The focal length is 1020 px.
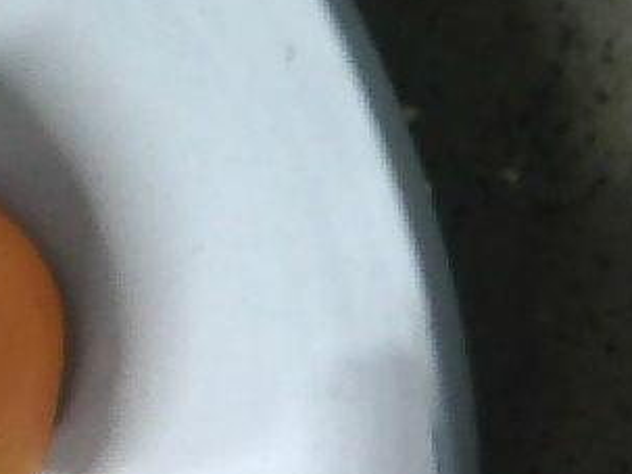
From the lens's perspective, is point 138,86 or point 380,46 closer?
point 380,46

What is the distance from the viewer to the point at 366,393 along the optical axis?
13.9 centimetres

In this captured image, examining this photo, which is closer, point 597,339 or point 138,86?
point 597,339

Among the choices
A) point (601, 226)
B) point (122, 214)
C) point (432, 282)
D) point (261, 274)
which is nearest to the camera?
point (432, 282)

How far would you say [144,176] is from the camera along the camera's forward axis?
0.544 feet

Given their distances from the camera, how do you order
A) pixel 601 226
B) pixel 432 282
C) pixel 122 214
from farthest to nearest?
1. pixel 122 214
2. pixel 601 226
3. pixel 432 282

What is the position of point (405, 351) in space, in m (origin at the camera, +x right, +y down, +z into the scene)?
(0.011, 0.014, 0.129)

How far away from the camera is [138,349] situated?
0.176 metres

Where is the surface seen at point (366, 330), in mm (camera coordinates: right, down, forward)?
(7, 12, 136)

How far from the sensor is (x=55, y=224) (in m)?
0.183

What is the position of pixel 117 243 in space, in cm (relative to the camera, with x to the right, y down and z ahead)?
(-3.3, 0.1, 17.5)

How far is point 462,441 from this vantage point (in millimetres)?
102

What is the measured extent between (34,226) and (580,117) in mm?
103

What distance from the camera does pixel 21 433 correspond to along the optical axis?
0.162 m

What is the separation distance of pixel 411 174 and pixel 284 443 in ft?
0.216

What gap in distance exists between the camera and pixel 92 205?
17.7cm

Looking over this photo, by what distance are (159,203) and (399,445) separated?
5.7cm

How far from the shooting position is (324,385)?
0.146 metres

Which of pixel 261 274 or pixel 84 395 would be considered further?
pixel 84 395

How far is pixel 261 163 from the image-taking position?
14.6 centimetres

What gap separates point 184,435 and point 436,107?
73 mm

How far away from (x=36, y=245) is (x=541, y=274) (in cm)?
9.3

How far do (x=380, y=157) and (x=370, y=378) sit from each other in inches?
1.75
